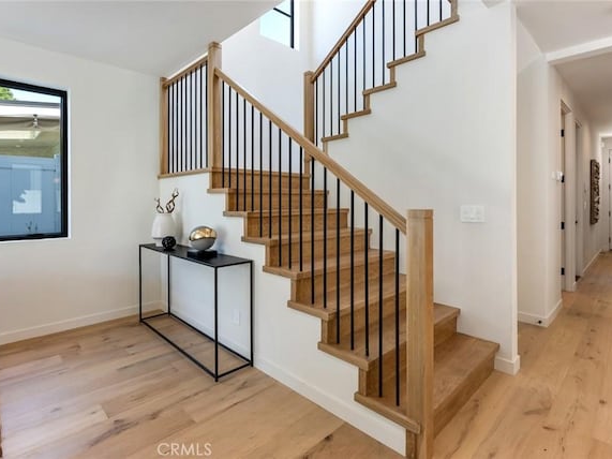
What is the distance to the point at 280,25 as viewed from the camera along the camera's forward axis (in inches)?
187

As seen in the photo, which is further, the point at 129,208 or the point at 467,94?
the point at 129,208

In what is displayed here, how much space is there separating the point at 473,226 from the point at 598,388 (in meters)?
1.21

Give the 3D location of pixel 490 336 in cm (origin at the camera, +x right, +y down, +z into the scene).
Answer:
(129, 75, 247)

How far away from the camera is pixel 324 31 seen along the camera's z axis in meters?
4.89

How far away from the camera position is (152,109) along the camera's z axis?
354 cm

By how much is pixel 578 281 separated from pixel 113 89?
626 cm

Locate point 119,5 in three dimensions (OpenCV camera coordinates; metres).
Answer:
(-1.23, -1.48, 2.28)

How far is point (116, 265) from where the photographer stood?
3326 mm

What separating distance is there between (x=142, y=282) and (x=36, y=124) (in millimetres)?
1673

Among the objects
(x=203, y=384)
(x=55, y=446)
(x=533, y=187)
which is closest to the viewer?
(x=55, y=446)

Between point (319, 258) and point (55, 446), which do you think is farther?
point (319, 258)

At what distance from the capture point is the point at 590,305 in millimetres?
3882

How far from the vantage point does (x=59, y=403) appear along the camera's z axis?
1971mm

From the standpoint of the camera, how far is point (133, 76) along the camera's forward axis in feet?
11.1

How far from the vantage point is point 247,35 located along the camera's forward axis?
415 centimetres

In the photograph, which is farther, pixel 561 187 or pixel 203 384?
pixel 561 187

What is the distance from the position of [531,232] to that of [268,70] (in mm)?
3488

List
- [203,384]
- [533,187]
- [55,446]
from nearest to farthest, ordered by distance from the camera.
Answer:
[55,446]
[203,384]
[533,187]

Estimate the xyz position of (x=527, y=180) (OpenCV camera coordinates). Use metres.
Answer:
(2.12, -0.47, 3.39)

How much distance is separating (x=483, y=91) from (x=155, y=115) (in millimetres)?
3005

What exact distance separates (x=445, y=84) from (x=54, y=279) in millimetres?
3568

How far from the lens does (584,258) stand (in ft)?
18.6
